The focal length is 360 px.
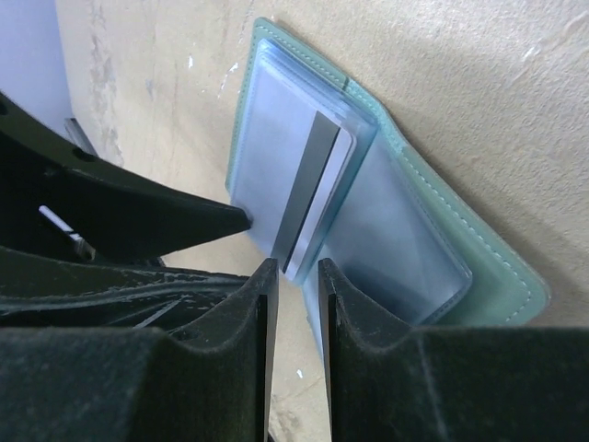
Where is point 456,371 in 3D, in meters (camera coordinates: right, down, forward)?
(0.014, 0.013, 0.032)

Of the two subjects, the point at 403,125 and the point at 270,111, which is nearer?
the point at 403,125

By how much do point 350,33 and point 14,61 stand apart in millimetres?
594

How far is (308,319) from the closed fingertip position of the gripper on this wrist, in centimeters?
6.0

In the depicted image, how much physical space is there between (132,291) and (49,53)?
58.4cm

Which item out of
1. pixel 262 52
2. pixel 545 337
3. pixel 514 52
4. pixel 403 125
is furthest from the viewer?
pixel 262 52

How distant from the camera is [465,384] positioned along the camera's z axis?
0.031m

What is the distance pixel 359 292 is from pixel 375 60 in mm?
83

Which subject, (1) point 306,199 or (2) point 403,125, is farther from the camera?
(1) point 306,199

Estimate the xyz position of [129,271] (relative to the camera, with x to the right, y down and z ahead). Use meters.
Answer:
(-0.062, 0.016, 0.130)

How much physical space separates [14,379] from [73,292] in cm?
9.5

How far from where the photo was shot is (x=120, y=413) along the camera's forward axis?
1.18 inches

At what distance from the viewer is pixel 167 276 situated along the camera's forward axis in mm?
136

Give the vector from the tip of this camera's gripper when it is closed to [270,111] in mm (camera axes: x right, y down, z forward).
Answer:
(-12, -65, 6)

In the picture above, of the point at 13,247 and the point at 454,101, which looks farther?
the point at 13,247

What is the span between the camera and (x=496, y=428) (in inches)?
1.14

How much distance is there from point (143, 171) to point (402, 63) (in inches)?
12.49

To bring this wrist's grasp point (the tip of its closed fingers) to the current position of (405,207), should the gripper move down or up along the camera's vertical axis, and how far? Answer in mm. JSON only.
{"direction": "up", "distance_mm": 22}

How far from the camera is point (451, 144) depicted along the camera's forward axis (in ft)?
0.378

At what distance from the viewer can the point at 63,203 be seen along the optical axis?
15.3cm

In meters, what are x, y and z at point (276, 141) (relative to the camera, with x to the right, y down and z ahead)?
(-0.010, -0.037, 0.157)

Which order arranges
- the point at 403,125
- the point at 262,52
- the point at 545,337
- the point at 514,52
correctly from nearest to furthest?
the point at 545,337
the point at 514,52
the point at 403,125
the point at 262,52

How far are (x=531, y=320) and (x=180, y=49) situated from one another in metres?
0.249

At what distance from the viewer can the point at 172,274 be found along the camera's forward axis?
0.450 feet

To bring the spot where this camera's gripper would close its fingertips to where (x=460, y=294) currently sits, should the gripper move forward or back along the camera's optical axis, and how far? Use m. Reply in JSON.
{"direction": "back", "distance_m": 0.039}

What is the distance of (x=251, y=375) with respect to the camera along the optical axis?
0.243 ft

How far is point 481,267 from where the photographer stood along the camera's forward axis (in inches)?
4.17
